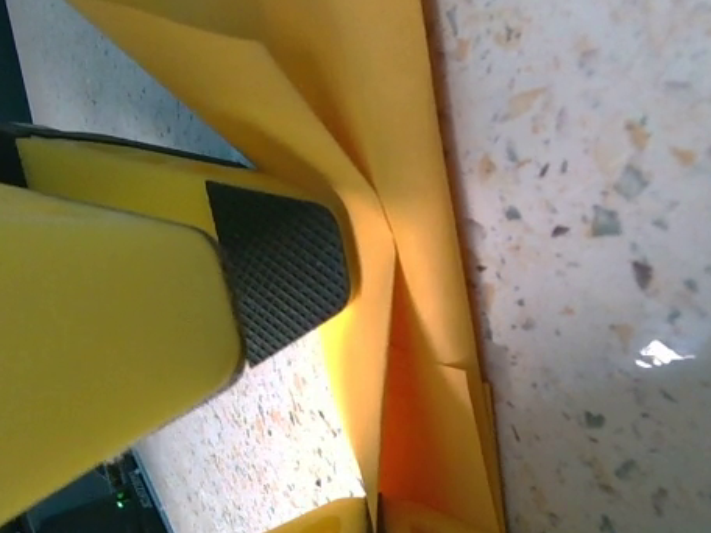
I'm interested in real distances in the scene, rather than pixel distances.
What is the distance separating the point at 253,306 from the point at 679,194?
5.9 cm

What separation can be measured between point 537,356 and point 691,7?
35 millimetres

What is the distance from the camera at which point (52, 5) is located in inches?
12.20

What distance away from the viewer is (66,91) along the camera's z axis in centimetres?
33.4

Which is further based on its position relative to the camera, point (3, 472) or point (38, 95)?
point (38, 95)

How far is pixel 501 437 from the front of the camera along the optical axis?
0.07 m

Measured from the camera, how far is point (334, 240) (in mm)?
86

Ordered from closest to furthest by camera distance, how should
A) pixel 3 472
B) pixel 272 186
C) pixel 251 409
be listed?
pixel 3 472
pixel 272 186
pixel 251 409

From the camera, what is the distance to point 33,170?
10.3 cm

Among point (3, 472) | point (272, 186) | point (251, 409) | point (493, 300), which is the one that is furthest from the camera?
point (251, 409)

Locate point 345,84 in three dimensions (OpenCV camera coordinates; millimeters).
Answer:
(-1, -23, 77)

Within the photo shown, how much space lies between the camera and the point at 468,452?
76 mm

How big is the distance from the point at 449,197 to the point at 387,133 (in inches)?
0.42

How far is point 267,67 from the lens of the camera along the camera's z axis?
0.285ft

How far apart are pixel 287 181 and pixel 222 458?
0.14 meters

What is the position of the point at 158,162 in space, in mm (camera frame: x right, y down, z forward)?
(-31, -16, 97)

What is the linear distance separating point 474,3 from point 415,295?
33mm

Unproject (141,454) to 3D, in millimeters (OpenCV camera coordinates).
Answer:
(-146, 128, 412)

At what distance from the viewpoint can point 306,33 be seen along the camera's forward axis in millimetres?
82

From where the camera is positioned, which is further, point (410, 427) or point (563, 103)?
point (410, 427)

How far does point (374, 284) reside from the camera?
83 millimetres

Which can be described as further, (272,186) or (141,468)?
(141,468)
